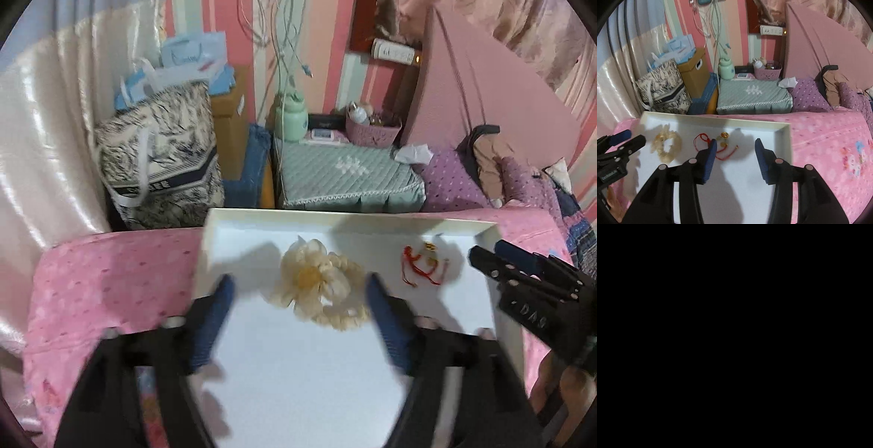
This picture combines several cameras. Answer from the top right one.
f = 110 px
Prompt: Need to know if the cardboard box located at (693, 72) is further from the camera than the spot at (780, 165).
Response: yes

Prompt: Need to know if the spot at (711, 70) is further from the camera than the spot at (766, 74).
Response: yes

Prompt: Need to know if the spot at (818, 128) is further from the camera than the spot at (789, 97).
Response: no

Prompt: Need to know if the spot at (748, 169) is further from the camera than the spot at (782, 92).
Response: no

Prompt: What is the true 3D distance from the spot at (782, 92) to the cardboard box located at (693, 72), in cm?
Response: 55.5

